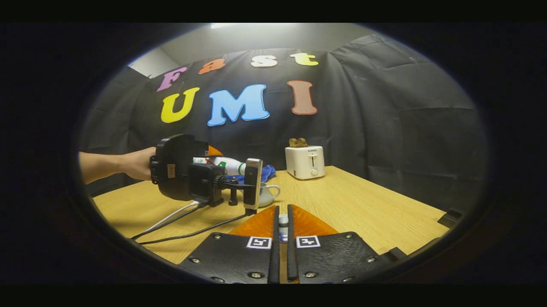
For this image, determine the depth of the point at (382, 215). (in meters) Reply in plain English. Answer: From the lens, the point at (382, 215) is about 0.196 meters away.
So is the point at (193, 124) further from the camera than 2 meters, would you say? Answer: No.
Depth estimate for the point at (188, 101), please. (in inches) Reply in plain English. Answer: Seen from the camera, the point at (188, 101) lies at a depth of 27.1 inches.
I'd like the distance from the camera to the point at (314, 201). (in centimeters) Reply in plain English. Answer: The z-distance from the camera to the point at (314, 201) is 33.8 centimeters.
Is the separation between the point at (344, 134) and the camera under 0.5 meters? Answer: No.
